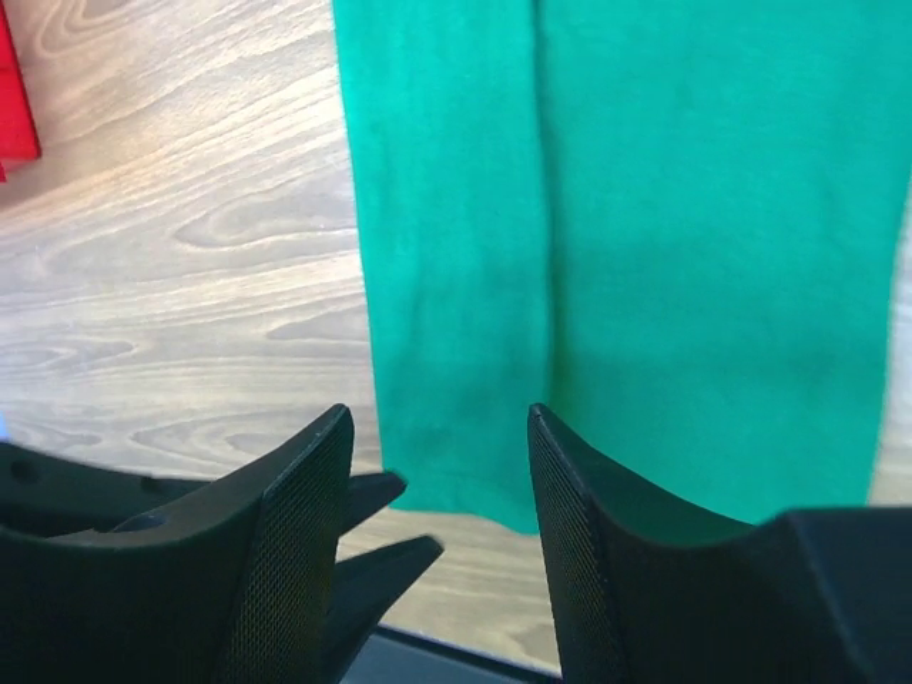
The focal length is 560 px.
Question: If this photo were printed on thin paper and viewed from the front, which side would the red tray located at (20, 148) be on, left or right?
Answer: left

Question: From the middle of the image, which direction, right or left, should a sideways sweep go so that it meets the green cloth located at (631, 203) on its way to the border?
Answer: right

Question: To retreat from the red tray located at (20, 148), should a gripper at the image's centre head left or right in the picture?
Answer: right

